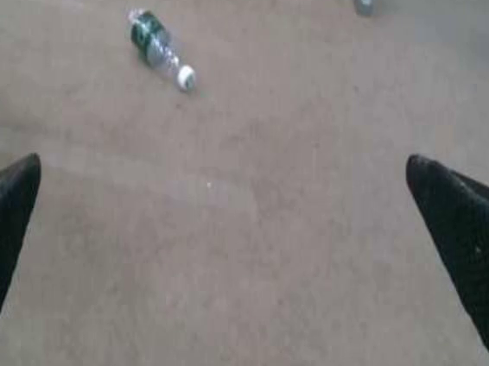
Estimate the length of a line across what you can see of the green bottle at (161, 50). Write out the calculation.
Real size ≈ 5.8 cm
Edges: (145, 61), (172, 43)
Size in the image = √((172 - 145)² + (61 - 43)²) = 32 px
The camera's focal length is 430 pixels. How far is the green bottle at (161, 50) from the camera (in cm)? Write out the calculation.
Distance = focal length × real size / size in the image = 430 × 5.8 / 32 = 77.9 cm
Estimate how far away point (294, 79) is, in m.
0.843
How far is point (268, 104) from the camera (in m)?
0.767
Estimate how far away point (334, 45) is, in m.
0.996
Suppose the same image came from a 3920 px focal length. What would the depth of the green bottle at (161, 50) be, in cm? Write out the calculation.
Distance = focal length × real size / size in the image = 3920 × 5.8 / 32 = 710.5 cm
